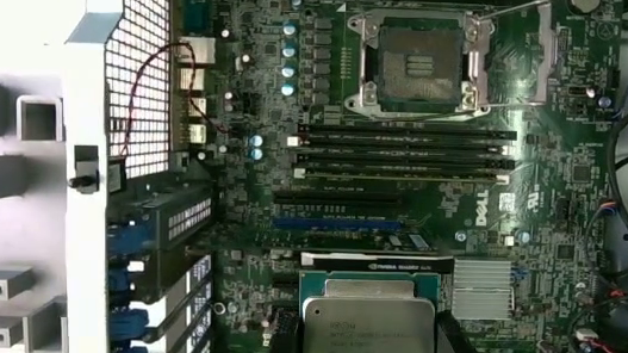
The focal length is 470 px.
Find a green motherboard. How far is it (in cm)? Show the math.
Pixel: (408, 92)
Edge pixels: (183, 143), (603, 147)
Apparent size = √((603 - 183)² + (147 - 143)²) = 420 px
Physical size ≈ 29.9 cm
Distance from the camera = focal length × physical size / apparent size = 470 × 29.9 / 420 = 33.5 cm
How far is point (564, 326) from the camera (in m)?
0.351
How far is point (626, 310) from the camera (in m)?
0.342
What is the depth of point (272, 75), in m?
0.334
